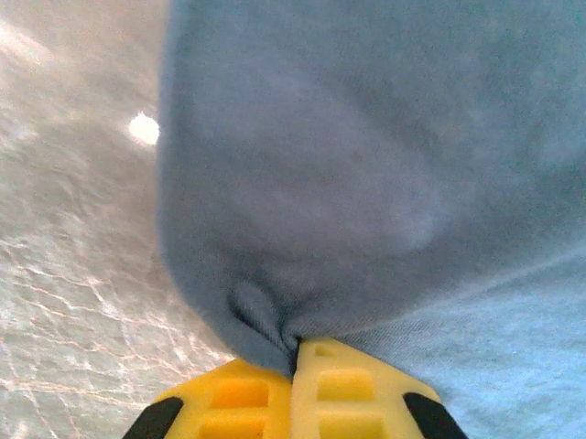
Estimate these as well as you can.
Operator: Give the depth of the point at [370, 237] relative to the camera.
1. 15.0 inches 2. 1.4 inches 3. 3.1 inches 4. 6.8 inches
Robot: 3
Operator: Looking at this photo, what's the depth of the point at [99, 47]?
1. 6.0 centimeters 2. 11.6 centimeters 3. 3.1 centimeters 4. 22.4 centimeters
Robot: 1
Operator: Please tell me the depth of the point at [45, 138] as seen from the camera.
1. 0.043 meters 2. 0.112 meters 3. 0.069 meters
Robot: 3
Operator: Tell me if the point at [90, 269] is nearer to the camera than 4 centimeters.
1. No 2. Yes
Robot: 1
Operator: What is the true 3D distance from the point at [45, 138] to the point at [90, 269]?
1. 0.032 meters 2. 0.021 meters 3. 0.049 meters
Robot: 1
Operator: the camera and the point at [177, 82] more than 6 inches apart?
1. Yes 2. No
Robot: 2
